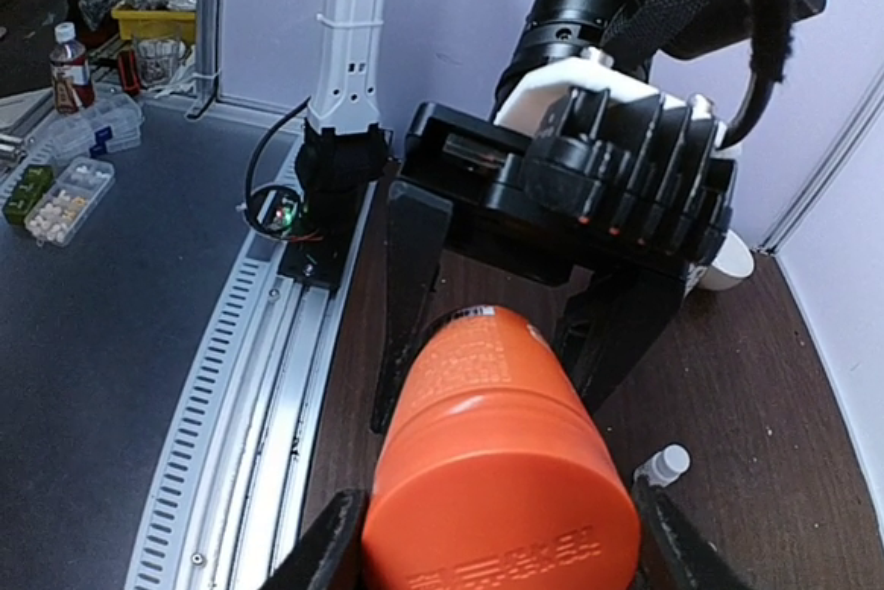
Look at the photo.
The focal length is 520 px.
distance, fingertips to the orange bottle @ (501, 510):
0.9 inches
